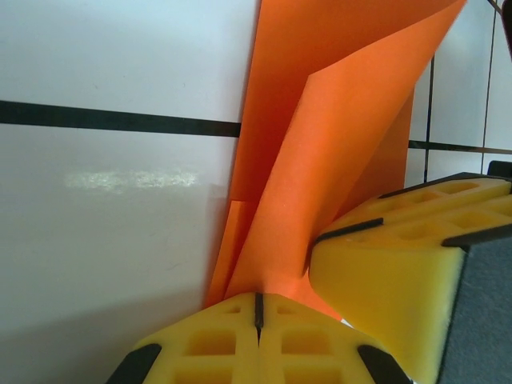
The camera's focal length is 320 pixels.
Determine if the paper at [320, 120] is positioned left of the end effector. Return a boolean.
false

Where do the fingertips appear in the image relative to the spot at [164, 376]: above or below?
The fingertips appear above the spot at [164, 376] in the image.

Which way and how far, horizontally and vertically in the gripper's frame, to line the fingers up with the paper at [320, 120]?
Go 16 mm to the right and 53 mm up.

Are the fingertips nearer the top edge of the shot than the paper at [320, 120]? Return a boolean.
False.

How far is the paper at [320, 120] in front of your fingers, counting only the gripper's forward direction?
Looks like 15 mm.

